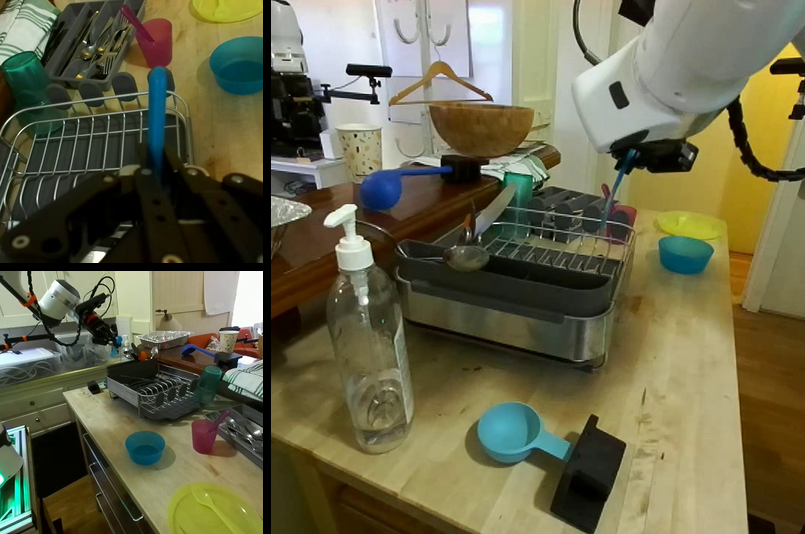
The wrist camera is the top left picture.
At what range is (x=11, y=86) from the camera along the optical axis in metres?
0.458

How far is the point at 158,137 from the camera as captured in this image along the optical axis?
0.502 feet

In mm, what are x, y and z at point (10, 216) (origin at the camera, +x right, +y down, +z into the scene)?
(-200, 141, 426)

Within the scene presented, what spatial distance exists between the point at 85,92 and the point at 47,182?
16.9 centimetres

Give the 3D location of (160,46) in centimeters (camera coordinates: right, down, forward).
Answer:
(5.8, -17.5, 56.2)

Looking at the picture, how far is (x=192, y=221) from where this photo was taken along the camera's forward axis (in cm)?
10.2

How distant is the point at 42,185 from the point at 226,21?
53.7cm

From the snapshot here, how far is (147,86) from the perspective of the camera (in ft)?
1.940

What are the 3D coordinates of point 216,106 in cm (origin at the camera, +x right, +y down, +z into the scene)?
(15.6, -4.6, 51.8)

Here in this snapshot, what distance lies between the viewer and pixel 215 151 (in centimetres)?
46.9

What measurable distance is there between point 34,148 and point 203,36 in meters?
0.452

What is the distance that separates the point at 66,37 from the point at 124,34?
0.519 feet

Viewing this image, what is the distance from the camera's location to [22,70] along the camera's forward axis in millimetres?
443

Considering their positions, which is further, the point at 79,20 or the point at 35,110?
the point at 79,20

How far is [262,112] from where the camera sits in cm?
48.8

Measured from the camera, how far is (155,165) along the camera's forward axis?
0.486 ft

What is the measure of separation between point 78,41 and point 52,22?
11.8cm

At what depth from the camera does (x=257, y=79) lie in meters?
0.526

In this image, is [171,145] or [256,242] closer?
[256,242]

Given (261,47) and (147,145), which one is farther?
(261,47)

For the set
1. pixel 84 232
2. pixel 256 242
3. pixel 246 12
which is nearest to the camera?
pixel 256 242

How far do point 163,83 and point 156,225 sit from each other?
8.2cm

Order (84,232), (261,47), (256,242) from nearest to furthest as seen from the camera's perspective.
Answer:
1. (256,242)
2. (84,232)
3. (261,47)
